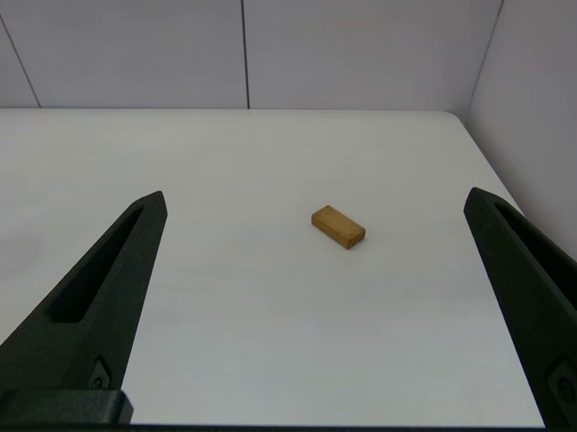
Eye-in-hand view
**What's the distance from my viewpoint to the spot at pixel (331, 21)?**
About 60.2 cm

**Say which is nearer to the lens: the spot at pixel (37, 53) or the rectangular brick at pixel (338, 227).**
The rectangular brick at pixel (338, 227)

**Compared with the spot at pixel (524, 118), is the spot at pixel (479, 367) closer to the camera? Return a boolean.**
True

**Which one is more in the foreground, the spot at pixel (206, 198) or the spot at pixel (11, 309)?**
The spot at pixel (11, 309)

**Taking depth into account, what's the distance between the rectangular brick at pixel (338, 227) and the spot at pixel (524, 118)?**
About 30.8 cm

**Under 10 cm from the camera, the spot at pixel (404, 357)? Return a boolean.**
False

